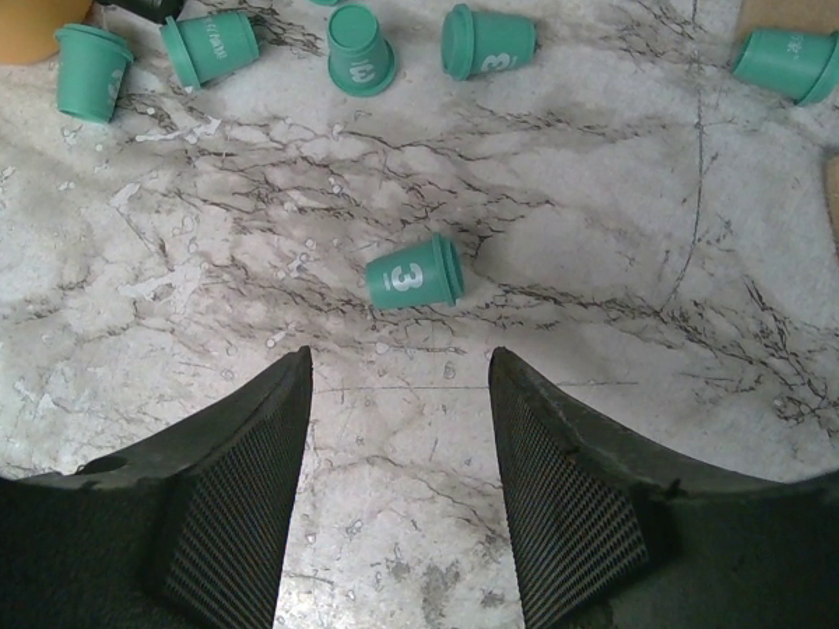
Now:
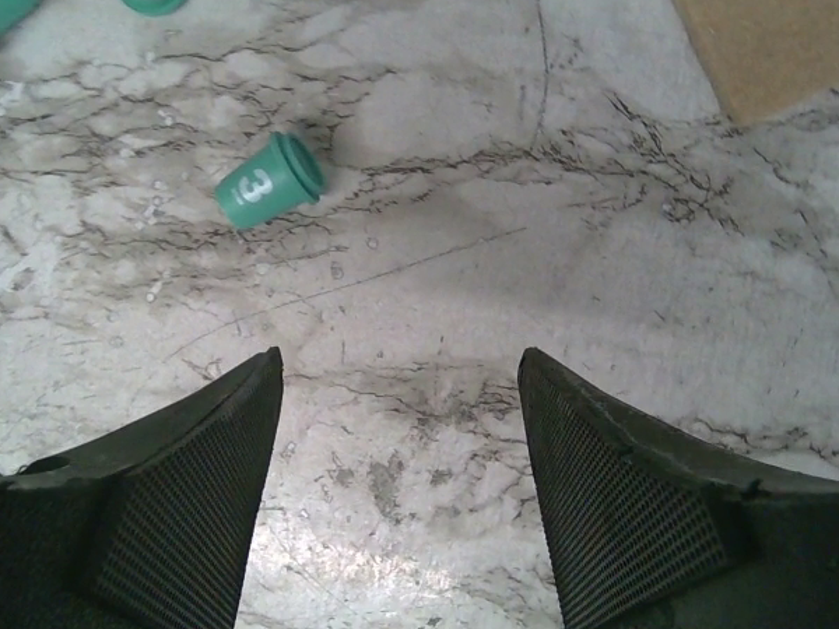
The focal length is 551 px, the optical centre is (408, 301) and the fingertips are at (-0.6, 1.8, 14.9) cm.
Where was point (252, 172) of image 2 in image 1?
[408, 264]
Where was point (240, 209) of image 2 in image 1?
[384, 292]
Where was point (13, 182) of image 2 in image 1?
[183, 203]
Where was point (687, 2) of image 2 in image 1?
out of view
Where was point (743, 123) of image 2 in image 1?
out of view
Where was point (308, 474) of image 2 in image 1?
[366, 557]
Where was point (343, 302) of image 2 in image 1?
[447, 402]
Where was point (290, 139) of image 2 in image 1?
[447, 241]
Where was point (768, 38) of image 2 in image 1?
out of view
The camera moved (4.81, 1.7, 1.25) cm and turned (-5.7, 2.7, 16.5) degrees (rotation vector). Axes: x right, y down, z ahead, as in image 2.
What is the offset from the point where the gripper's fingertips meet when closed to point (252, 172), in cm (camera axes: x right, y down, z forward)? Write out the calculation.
In image 1: (408, 264)
Lens distortion: small
Corrected for the turn = (408, 264) rotated by (5.7, -2.7, -16.5) degrees = (364, 214)
Parallax in x = 364 - 252 = 112 px
Pixels from centre = 364 - 408 = -44 px
Depth = (focal length * move right - pixels from centre * move ahead) / parallax = (551 * 4.81 - (-44) * 1.25) / 112 = (2650.31 - (-55)) / 112 = 2705.31 / 112 = 24.2 cm
Right of the camera = (x - centre x) * depth / focal length = (252 - 408) * 24.2 / 551 = -6.9 cm
Down from the camera = (y - centre y) * depth / focal length = (172 - 301) * 24.2 / 551 = -5.7 cm
From the fingertips = (right, down, depth) - fingertips = (-6.9, -5.7, 24.2) - (-0.6, 1.8, 14.9) = (-6.3, -7.5, 9.3) cm
Is that point where the fingertips would close? no
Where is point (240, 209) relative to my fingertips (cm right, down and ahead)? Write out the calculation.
In image 1: (384, 292)
Lens distortion: small
Corrected for the turn = (384, 292) rotated by (5.7, -2.7, -16.5) degrees = (349, 249)
Parallax in x = 349 - 240 = 109 px
Pixels from centre = 349 - 408 = -59 px
Depth = (focal length * move right - pixels from centre * move ahead) / parallax = (551 * 4.81 - (-59) * 1.25) / 109 = (2650.31 - (-73.75)) / 109 = 2724.06 / 109 = 25.0 cm
Right of the camera = (x - centre x) * depth / focal length = (240 - 408) * 25.0 / 551 = -7.6 cm
Down from the camera = (y - centre y) * depth / focal length = (209 - 301) * 25.0 / 551 = -4.2 cm
From the fingertips = (right, down, depth) - fingertips = (-7.6, -4.2, 25.0) - (-0.6, 1.8, 14.9) = (-7.0, -6.0, 10.1) cm
Is that point where the fingertips would close? no
